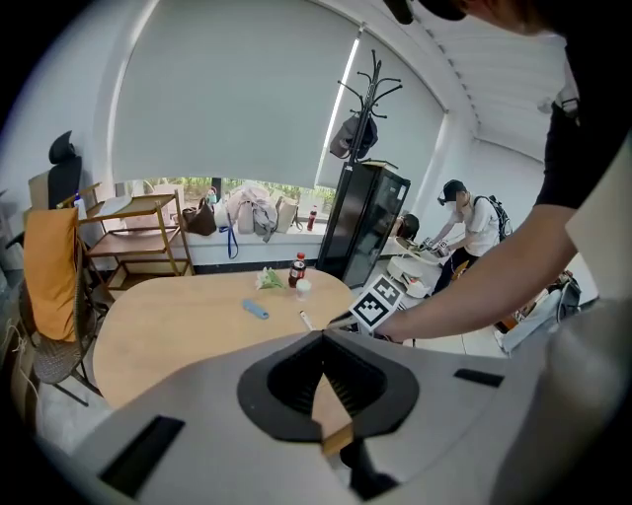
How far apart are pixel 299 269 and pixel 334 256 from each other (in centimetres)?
63.7

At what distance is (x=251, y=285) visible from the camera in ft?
1.840

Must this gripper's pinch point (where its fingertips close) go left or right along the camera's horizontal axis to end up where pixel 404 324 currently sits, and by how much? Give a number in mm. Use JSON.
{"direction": "right", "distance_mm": 147}

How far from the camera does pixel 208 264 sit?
105.4 cm

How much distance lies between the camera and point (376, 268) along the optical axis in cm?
189.4

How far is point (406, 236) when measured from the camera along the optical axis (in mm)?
1964

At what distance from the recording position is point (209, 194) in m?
0.919

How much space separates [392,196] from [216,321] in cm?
120.4

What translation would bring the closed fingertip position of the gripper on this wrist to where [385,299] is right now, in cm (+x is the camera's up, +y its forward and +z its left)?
(-3.1, 14.0, -11.3)

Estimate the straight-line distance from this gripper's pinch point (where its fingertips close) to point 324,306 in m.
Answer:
0.483

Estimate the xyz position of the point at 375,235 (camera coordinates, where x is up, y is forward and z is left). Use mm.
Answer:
(140, 1116, -444)

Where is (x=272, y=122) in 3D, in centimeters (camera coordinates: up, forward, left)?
(97.2, 86.9, 34.8)

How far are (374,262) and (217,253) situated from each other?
134.8 cm

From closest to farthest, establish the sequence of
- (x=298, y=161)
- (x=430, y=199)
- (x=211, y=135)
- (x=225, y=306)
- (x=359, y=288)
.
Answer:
(x=225, y=306), (x=211, y=135), (x=298, y=161), (x=359, y=288), (x=430, y=199)

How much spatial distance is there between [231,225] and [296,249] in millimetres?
591

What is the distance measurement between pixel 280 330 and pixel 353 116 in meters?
1.145

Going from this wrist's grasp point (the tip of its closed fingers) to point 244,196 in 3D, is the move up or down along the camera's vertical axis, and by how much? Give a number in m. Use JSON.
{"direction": "up", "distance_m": 0.464}

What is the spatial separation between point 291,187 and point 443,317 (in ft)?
4.706

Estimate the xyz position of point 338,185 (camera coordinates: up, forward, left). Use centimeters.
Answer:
(47.4, 99.0, -13.6)

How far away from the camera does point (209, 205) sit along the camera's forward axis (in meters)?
0.881

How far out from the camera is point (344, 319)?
333 mm

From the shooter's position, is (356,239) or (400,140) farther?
(400,140)

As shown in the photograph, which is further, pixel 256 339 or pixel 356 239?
pixel 356 239

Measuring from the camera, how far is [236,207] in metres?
1.003

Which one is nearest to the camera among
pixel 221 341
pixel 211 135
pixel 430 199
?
pixel 221 341

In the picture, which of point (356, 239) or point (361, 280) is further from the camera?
point (361, 280)

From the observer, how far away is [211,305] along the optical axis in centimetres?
43.1
